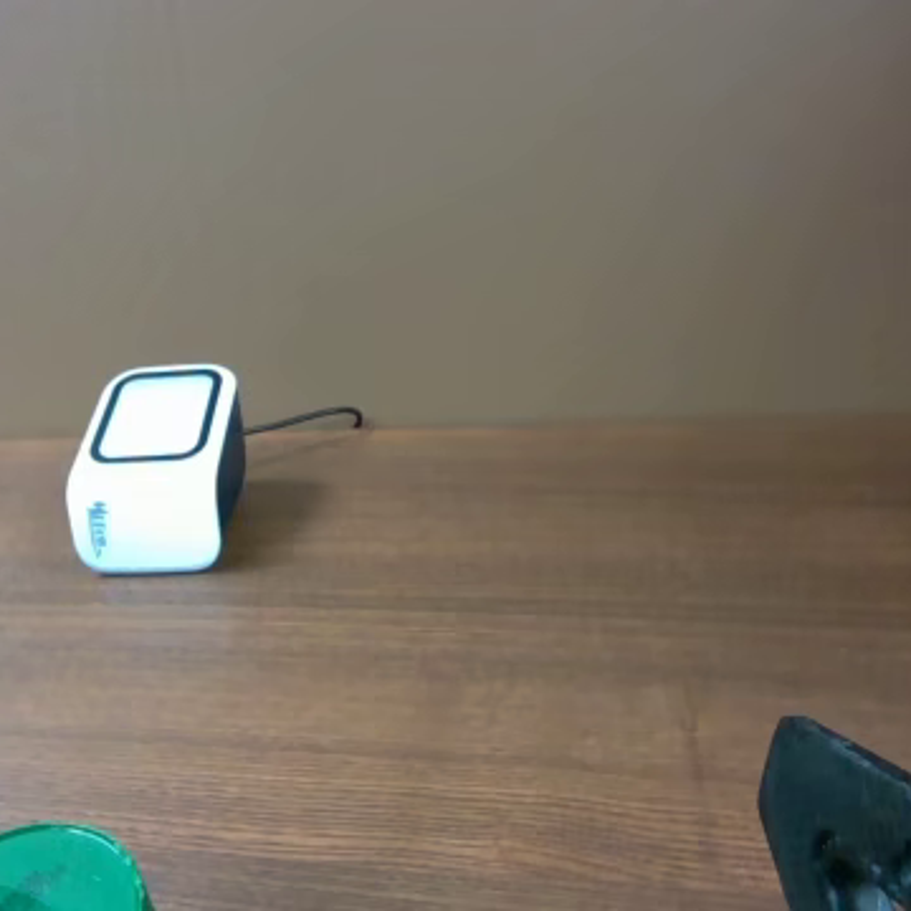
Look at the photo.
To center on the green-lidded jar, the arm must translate left.
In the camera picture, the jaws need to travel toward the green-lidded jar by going down.
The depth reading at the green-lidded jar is 8.2 inches.
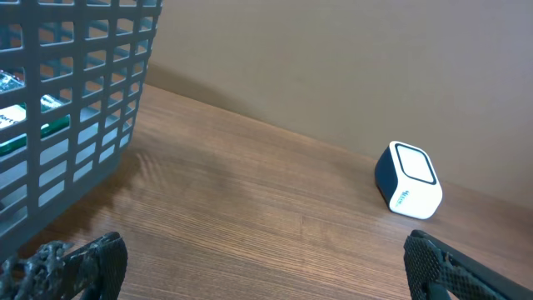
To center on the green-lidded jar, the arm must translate left.
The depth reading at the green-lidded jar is 11.6 inches.
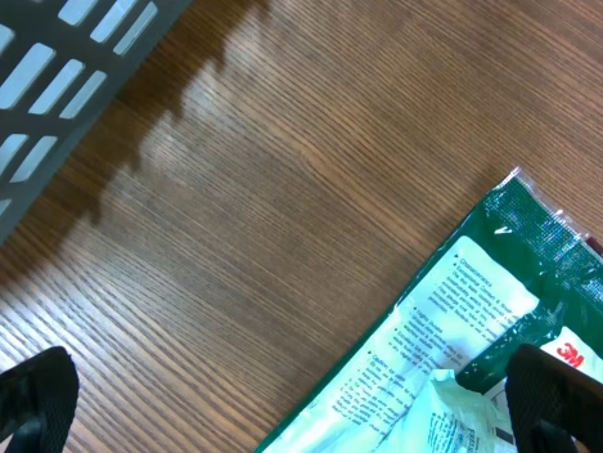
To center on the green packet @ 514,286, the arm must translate right.
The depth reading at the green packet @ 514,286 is 8.7 inches.
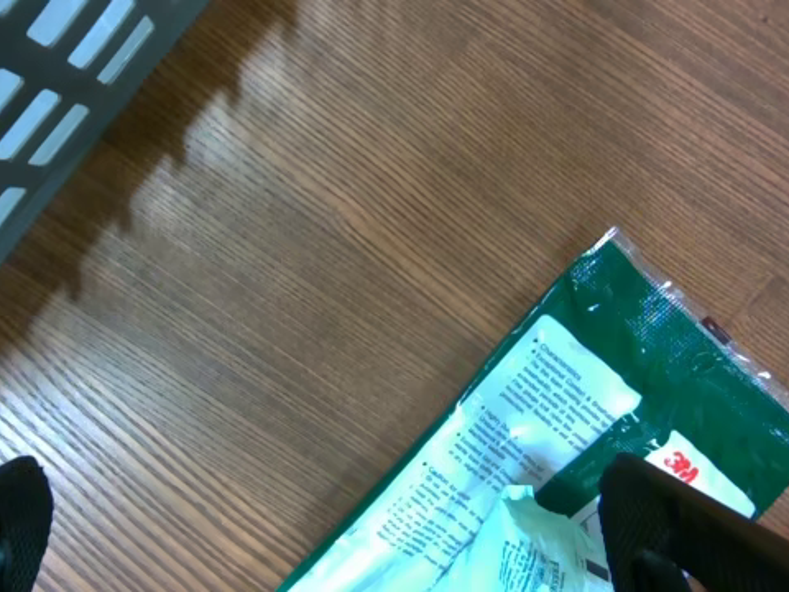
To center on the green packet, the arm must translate right.
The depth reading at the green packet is 8.7 inches.
